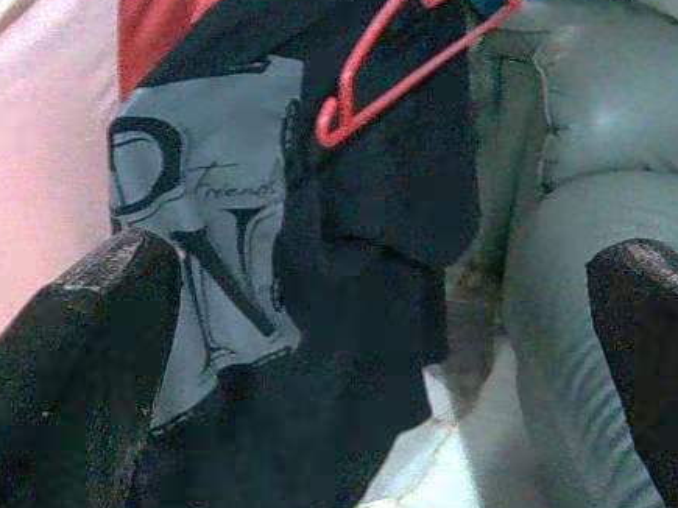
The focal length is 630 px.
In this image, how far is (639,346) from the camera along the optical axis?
8.9cm

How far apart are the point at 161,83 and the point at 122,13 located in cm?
20.3

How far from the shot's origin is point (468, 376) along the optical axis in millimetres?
1048

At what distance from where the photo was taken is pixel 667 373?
83 mm

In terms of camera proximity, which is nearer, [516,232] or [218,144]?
[218,144]

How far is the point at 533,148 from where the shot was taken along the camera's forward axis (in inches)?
33.70

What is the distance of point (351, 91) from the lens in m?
0.46

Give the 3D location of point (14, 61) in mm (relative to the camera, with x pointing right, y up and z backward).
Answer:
(-241, 143, -458)

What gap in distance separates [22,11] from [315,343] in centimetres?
37.1

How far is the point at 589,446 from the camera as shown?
2.001ft

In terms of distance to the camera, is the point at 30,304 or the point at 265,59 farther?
the point at 265,59

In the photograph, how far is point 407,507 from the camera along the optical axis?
2.921 ft

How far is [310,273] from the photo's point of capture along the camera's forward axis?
55.4 centimetres

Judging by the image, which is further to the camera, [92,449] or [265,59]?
[265,59]

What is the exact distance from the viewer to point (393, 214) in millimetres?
581

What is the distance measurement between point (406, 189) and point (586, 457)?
31.3 centimetres

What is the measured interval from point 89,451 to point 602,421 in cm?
60.1

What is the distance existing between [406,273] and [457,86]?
0.661 ft

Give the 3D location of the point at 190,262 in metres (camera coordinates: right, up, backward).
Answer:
(-0.105, -0.006, -0.447)

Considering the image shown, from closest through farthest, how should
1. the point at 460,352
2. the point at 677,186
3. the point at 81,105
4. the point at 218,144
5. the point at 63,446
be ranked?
the point at 63,446 < the point at 218,144 < the point at 81,105 < the point at 677,186 < the point at 460,352

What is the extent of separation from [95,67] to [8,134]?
0.09 meters

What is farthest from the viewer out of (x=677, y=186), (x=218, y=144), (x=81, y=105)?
(x=677, y=186)

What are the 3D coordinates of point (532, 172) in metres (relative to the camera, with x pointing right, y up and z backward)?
(0.268, 0.113, -0.863)
